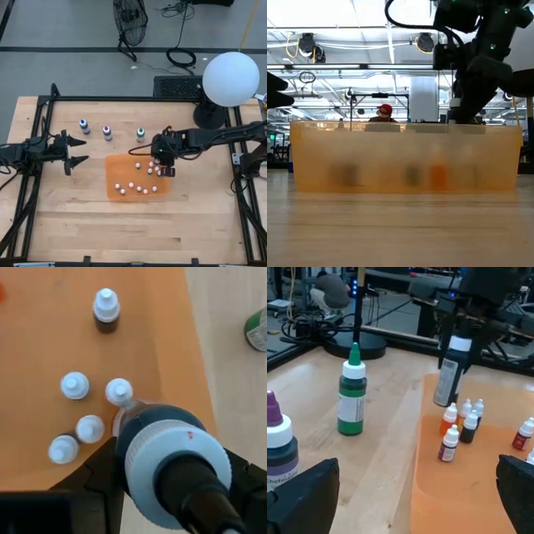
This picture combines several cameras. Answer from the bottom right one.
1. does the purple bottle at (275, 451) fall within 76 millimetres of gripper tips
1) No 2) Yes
1) No
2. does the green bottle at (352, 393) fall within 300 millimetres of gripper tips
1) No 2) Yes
2) Yes
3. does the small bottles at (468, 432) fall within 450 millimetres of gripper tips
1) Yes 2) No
1) Yes
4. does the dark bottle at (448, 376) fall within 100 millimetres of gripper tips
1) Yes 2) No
2) No
